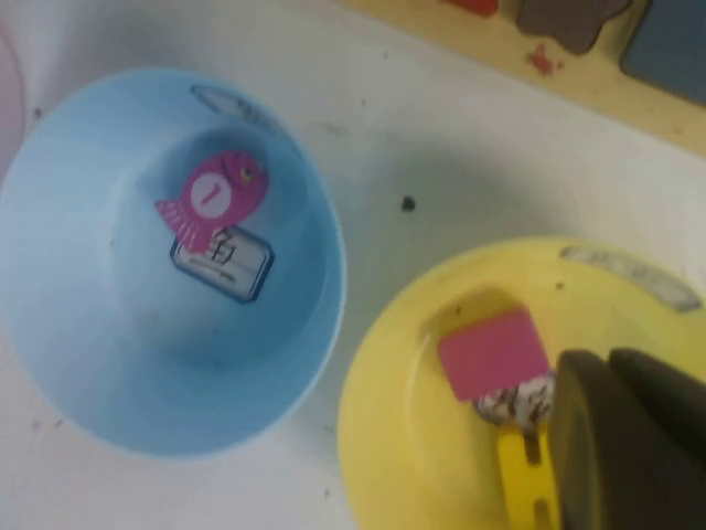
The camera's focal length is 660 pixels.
Prompt: Quick one: depth of the pink square located at (493,351)?
Response: 22.9 cm.

Prompt: How far are the light blue bowl located at (167,265) and the pink square located at (493,351) from each other?
Response: 12.7 cm.

Prompt: How far is the light blue bowl located at (167,265) from me, looking through this camera?
Response: 25.9 cm.

Prompt: How far away from the viewer does the yellow bowl located at (398,442) sit?
Response: 24.0 cm.

Prompt: From where this photo was taken, how far away is the point at (393,219)?
Response: 24.1 cm.

Prompt: i need the depth for the point at (246,313)
Response: 25.4 cm.

Prompt: Say whether the point at (568,453) is located less than 26 cm from the camera that shot this. Return a boolean.
Response: True

